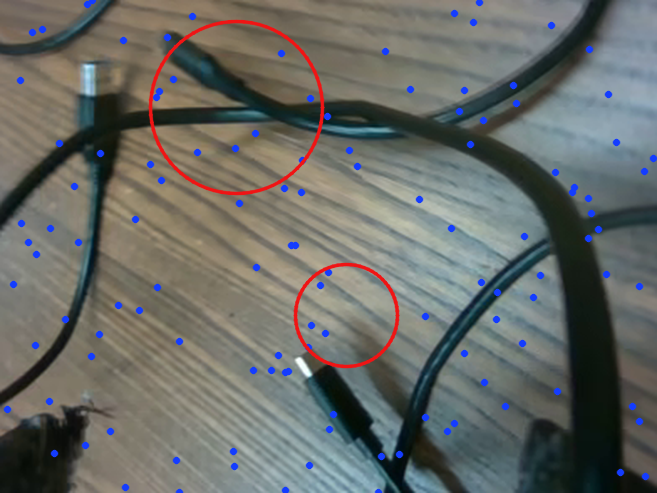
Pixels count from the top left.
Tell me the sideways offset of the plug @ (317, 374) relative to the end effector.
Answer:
Right: 0.4 cm.
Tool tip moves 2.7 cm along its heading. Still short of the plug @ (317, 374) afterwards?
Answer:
Yes.
